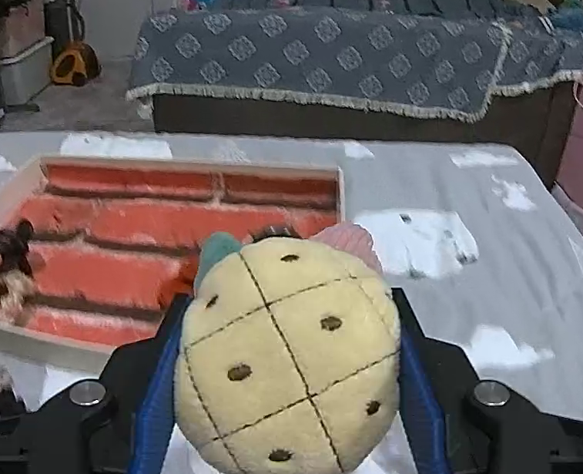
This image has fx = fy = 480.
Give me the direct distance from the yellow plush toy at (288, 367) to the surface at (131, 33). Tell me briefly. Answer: Close to 372.1 cm.
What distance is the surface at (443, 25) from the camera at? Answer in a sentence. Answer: That's 144.6 cm.
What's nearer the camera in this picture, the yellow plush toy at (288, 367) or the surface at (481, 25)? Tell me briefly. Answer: Looks like the yellow plush toy at (288, 367).
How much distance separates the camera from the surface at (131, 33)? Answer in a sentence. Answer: I'd say 324.4 cm.
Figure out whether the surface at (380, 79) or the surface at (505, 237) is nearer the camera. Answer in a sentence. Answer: The closer one is the surface at (505, 237).
